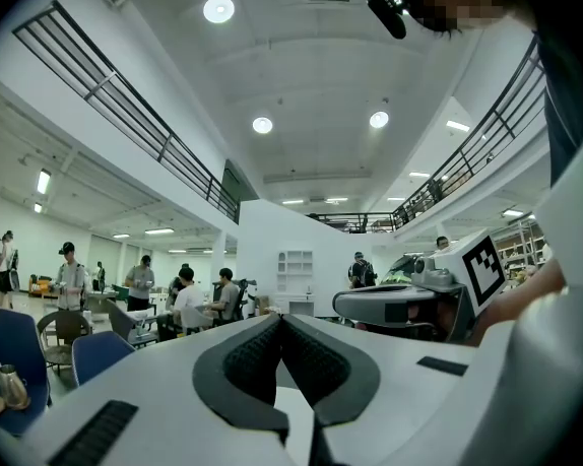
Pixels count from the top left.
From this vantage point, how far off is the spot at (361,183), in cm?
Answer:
879.0 centimeters
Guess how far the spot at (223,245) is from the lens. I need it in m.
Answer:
4.221 meters
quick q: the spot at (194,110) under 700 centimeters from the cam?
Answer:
Yes
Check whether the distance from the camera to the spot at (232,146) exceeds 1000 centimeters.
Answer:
No
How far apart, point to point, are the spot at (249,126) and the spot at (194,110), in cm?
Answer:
227.0 centimeters
